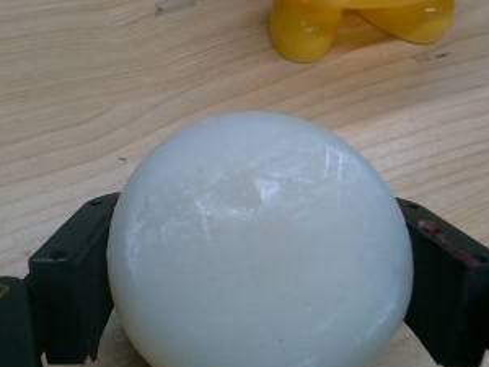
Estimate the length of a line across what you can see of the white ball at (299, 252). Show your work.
Real size ≈ 6.2 cm
Opposite edges: (108, 252), (409, 252)
Size in pixels = 409 − 108 = 301 px
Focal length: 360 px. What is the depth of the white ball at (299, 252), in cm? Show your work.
Depth = focal length × real size / size in pixels = 360 × 6.2 / 301 = 7.4 cm
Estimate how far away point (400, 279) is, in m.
0.07
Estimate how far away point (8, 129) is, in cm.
13.9
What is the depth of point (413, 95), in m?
0.15
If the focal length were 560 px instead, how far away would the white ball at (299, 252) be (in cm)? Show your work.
Depth = focal length × real size / size in pixels = 560 × 6.2 / 301 = 11.5 cm
